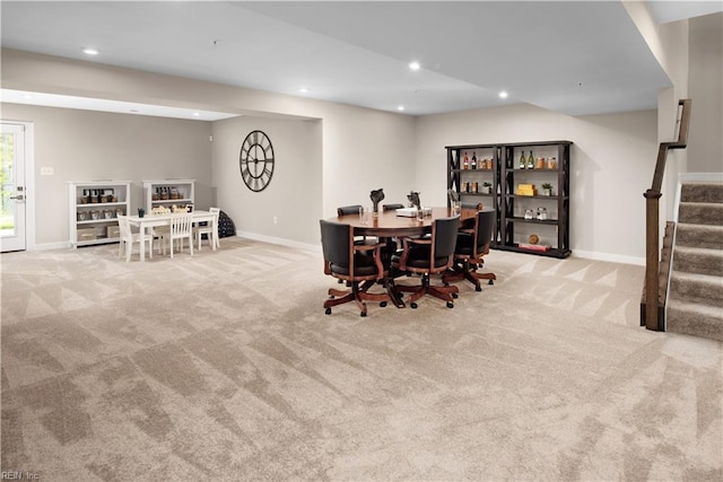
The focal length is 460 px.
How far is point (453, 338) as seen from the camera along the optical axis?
3.47 m

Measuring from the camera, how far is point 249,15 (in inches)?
132

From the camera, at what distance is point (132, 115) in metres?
8.62

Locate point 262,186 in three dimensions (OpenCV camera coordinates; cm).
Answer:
(-182, -100, 844)

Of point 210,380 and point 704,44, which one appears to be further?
point 704,44

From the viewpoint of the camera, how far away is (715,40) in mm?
5555

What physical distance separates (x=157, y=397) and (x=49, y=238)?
6800mm

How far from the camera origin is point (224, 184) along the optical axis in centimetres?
952

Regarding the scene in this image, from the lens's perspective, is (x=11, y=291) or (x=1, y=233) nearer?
(x=11, y=291)

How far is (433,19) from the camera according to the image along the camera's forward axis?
2.72m

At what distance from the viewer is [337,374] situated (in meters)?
2.85

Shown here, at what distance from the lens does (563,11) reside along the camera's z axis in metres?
2.62

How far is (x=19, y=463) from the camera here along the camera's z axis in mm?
1970

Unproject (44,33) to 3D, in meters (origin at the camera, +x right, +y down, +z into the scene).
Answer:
(-2.61, -1.71, 3.78)

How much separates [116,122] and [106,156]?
2.17 ft

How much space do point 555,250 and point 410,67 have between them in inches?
145

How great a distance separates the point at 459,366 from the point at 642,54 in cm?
271

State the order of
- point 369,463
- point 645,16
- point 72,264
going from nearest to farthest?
1. point 369,463
2. point 645,16
3. point 72,264

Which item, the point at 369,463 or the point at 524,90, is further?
the point at 524,90

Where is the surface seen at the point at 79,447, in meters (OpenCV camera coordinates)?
(-1.28, 0.94, 2.08)

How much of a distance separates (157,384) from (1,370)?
109cm

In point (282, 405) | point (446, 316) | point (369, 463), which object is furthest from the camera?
point (446, 316)

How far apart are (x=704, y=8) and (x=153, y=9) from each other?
3956 mm
